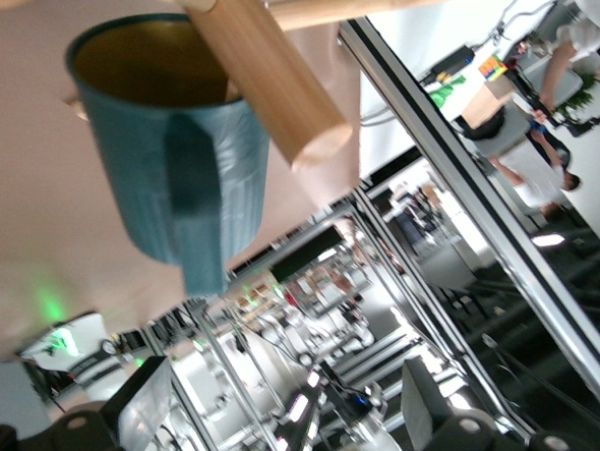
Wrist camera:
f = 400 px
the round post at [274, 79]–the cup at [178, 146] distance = 4.1 centimeters.
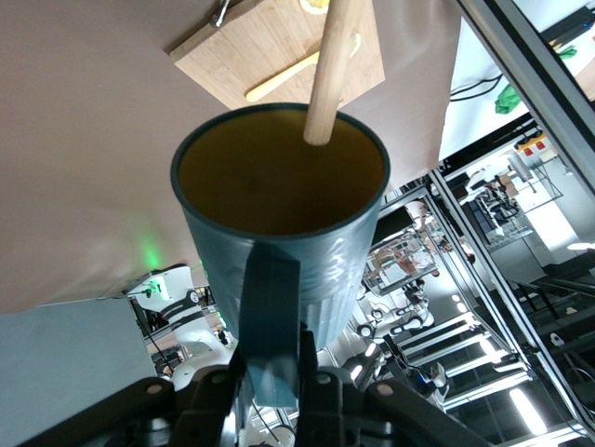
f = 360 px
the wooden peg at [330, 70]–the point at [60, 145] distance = 47.9 centimeters.
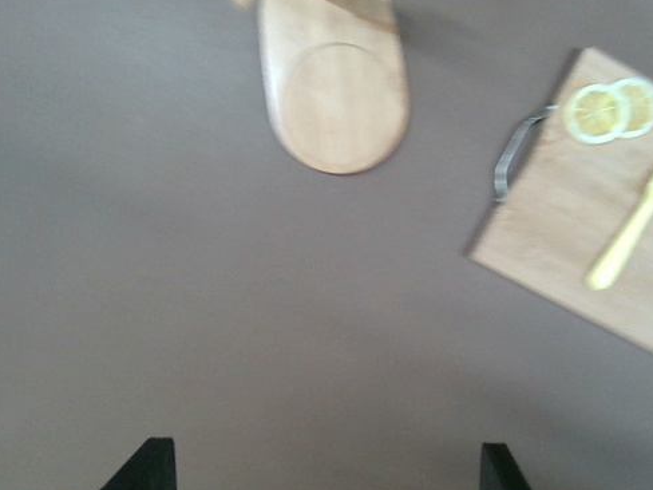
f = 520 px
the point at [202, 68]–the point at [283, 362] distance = 32.1 centimeters.
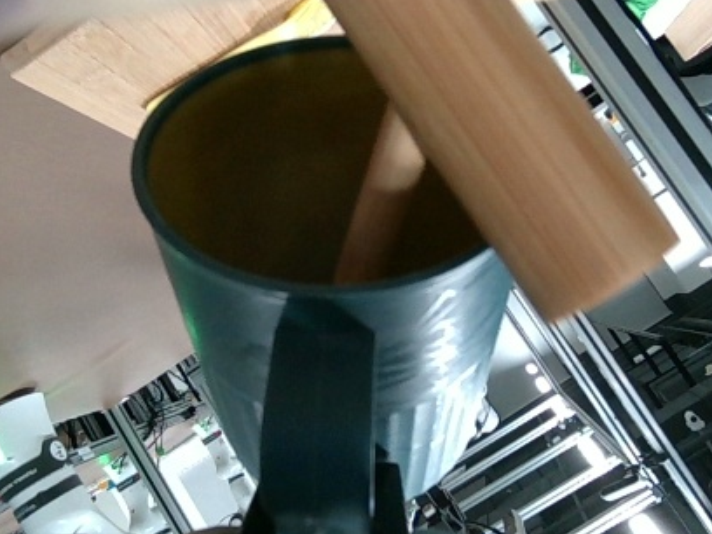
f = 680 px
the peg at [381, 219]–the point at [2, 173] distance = 49.7 centimeters.
